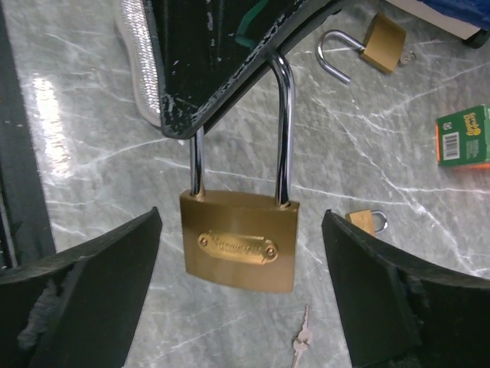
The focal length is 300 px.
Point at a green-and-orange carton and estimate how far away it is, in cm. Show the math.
Pixel: (463, 130)
Endpoints: (463, 110), (463, 165)
Span in pixels = 165 - 110 = 55 px
Physical span ≈ 7.1 cm
Depth = focal length · physical span / span in pixels = 300 · 7.1 / 55 = 38.7 cm
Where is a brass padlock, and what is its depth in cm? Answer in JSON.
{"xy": [239, 234], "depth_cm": 13.6}
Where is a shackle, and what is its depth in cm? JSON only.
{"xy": [281, 68], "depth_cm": 11.5}
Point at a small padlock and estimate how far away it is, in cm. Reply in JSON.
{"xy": [361, 218], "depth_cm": 36.7}
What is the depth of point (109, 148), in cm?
29.6
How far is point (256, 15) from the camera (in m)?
0.10
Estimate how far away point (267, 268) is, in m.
0.14
